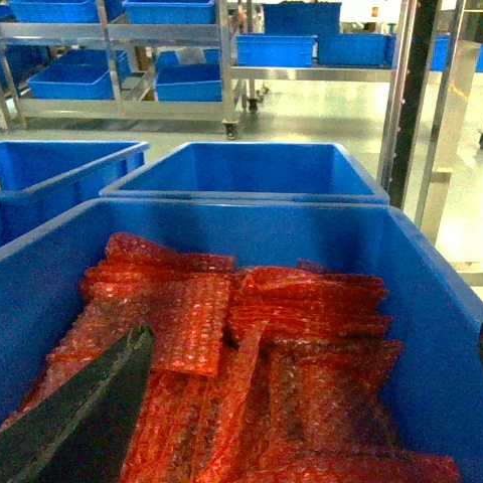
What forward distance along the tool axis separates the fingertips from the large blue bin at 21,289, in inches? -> 7.0 in along the approach axis.
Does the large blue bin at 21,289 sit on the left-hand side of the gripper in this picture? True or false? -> true
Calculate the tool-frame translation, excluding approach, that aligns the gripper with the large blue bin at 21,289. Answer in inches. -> The gripper should go 8.5 in left and 4.6 in down.
